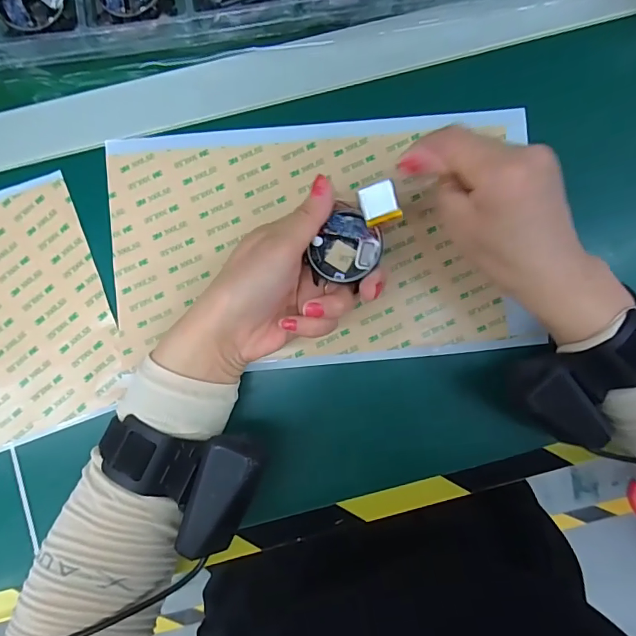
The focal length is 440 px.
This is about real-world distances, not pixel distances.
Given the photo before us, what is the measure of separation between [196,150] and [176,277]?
3.55 inches

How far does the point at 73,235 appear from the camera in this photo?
30.7 centimetres

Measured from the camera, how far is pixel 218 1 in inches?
11.56

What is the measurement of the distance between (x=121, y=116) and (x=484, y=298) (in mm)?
287

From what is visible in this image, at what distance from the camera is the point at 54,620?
230mm

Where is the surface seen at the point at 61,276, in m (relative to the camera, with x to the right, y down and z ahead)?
(-0.179, -0.029, 0.307)

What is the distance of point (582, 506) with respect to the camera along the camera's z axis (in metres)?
1.053

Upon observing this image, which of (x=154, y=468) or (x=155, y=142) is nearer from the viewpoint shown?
(x=154, y=468)

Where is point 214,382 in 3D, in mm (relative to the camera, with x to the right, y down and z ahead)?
(-61, 38, 259)

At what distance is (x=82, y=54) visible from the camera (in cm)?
30.7

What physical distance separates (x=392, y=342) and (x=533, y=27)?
25.1cm

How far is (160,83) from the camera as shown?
313 mm

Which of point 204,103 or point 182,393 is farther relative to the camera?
point 204,103

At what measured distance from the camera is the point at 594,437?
27.1cm

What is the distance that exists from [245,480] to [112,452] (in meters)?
0.077

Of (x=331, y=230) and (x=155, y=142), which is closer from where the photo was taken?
(x=331, y=230)

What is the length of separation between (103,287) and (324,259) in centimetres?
15.8

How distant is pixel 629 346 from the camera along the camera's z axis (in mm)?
242

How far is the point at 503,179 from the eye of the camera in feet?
0.725

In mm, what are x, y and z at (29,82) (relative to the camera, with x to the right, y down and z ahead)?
(-208, -170, 317)

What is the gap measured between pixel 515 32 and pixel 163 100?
10.18 inches
